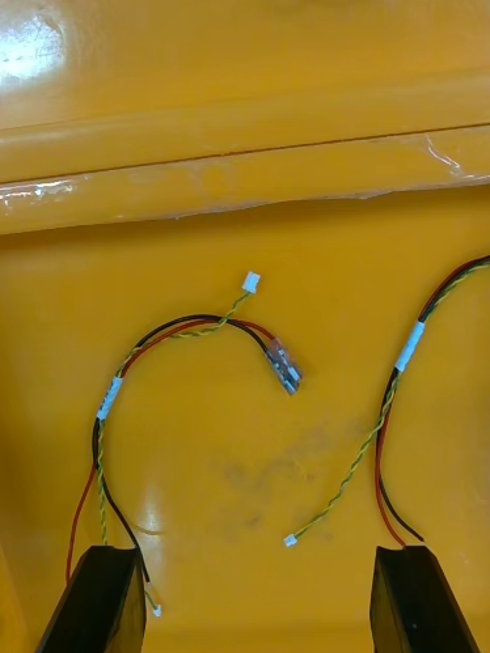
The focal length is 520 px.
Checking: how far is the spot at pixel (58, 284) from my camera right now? ~0.23m
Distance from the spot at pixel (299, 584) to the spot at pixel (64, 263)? ~0.20m
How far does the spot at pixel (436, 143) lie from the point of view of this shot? ~0.14m
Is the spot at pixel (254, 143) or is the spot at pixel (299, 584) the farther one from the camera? the spot at pixel (299, 584)
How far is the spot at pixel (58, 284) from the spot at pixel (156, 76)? ~0.10m
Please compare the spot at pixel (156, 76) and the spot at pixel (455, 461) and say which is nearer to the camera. the spot at pixel (156, 76)
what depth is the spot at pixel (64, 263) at ~0.23m
